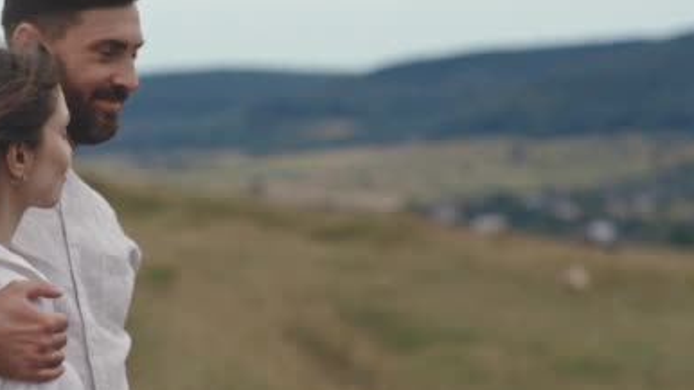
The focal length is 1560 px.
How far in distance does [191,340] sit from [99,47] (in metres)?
9.22

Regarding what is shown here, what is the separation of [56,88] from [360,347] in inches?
500

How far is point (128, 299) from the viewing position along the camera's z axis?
9.38 ft

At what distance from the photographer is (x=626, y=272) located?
83.5 ft

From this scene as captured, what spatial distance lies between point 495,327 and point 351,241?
6635 millimetres

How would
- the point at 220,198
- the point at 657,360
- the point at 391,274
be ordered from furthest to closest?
the point at 220,198, the point at 391,274, the point at 657,360

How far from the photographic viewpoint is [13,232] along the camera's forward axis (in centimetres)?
249

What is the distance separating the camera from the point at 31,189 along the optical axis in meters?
2.42

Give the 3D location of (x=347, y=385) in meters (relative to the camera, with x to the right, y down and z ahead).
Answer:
(0.01, 1.56, 12.79)

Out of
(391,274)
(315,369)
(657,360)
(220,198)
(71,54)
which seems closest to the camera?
(71,54)

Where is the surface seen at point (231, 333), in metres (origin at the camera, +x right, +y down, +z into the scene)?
(-0.98, 1.17, 13.20)

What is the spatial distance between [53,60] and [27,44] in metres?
0.25

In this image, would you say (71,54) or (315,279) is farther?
(315,279)

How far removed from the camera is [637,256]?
92.7 ft

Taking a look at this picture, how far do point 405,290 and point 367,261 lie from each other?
2473 millimetres

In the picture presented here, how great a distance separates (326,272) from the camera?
2288cm

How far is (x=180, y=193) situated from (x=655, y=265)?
9.18 meters

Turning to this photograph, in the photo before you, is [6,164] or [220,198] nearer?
[6,164]

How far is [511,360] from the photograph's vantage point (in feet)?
59.2

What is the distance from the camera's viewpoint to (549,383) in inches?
679

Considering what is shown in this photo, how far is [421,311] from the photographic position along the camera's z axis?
67.0 feet

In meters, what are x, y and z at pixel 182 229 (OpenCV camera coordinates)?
(-2.74, 0.57, 25.90)
